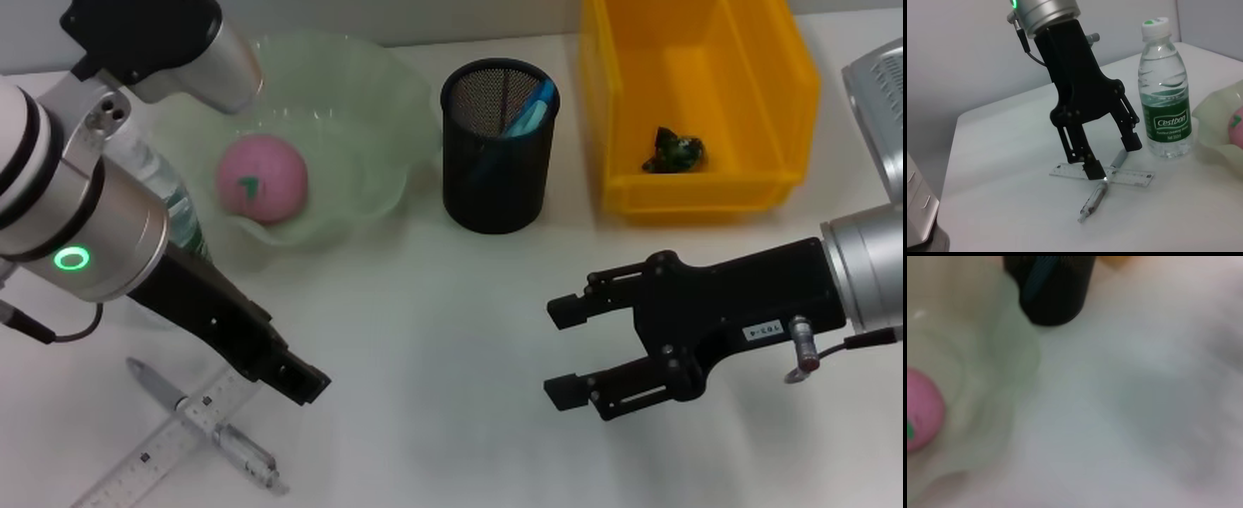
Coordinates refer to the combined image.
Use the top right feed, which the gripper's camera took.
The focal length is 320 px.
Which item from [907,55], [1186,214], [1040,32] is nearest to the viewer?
[1040,32]

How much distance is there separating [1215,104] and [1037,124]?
12.92 inches

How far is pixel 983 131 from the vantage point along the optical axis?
661mm

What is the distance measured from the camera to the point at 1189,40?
0.81 meters

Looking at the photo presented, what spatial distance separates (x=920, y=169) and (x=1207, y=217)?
29.02 inches

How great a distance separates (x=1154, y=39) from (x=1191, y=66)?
0.36 m

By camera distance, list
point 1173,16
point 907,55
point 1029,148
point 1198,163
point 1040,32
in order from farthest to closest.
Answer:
point 1173,16
point 907,55
point 1029,148
point 1198,163
point 1040,32

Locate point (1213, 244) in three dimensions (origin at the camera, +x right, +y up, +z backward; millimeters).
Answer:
(128, -112, -305)

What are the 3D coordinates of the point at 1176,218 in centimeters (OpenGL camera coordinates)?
(10.5, -9.8, -34.2)

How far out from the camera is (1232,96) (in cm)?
44.7

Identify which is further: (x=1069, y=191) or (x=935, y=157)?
(x=935, y=157)

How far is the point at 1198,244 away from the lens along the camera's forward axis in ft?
1.01

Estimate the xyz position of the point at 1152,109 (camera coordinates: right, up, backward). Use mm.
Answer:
(93, 21, -399)

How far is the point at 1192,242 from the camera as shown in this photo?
0.31 m

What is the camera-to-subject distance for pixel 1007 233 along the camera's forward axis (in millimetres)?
385

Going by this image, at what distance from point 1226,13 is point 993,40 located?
506 millimetres

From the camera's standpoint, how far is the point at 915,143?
80.2cm

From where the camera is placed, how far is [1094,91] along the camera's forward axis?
31.0 centimetres

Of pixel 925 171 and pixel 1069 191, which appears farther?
pixel 925 171

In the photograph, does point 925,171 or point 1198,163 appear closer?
point 1198,163

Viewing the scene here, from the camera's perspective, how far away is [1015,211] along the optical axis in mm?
417

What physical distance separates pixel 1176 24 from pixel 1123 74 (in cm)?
21.7

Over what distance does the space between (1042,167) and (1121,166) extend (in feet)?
0.41
